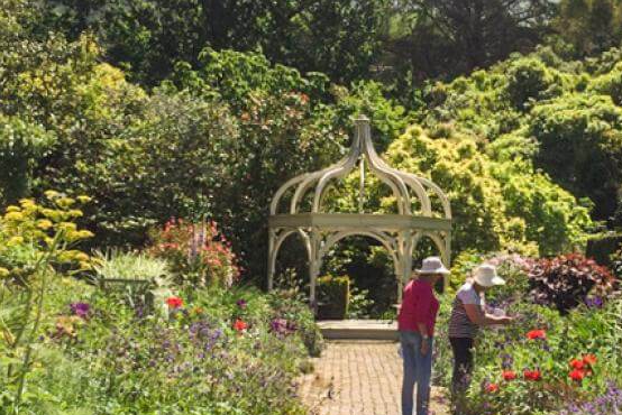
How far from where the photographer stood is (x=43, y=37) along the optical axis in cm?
3381

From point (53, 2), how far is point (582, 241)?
20.6 meters

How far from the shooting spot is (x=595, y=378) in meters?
8.09

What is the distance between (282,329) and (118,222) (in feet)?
33.3

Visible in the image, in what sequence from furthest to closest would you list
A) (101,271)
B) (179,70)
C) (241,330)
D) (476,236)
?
1. (179,70)
2. (476,236)
3. (101,271)
4. (241,330)

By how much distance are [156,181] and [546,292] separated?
10397mm

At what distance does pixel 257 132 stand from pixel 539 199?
7.87 meters

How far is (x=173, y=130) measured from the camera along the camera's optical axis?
2304 cm

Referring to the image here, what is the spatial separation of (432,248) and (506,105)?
18.3m

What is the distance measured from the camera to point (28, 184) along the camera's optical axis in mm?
20970

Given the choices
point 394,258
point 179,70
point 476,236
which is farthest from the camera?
point 179,70

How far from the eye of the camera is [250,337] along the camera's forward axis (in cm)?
1149

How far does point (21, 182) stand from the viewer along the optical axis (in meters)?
20.8

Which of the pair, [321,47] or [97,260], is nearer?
[97,260]

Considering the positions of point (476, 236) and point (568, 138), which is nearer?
point (476, 236)

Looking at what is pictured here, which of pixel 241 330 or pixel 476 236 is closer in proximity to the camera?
pixel 241 330

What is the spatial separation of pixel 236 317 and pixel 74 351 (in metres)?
5.46

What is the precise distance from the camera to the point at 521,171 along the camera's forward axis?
29.3 metres

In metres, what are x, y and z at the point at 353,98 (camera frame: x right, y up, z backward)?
(1.22, 3.09, -28.97)

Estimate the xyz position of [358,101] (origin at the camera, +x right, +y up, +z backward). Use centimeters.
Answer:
(131, 285, -2752)

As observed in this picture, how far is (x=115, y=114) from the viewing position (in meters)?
24.3

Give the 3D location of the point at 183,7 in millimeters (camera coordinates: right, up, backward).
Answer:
(-4340, 6946, -36451)

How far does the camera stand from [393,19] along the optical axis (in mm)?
58042
